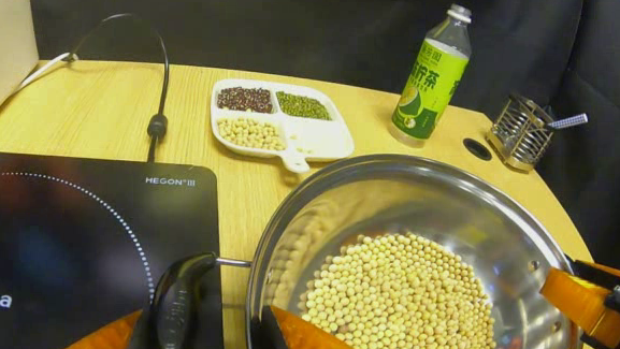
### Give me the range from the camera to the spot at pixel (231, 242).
It's roughly 23.2 cm from the lens.

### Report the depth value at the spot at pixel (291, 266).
That's 19.8 cm.

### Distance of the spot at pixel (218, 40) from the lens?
Depth: 53.3 cm.

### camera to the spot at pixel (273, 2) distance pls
51.0 cm.

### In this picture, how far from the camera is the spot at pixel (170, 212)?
Approximately 19.3 cm.

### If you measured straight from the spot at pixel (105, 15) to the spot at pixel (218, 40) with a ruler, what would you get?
My estimate is 20.3 cm.

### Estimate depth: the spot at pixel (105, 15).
About 43.8 cm.

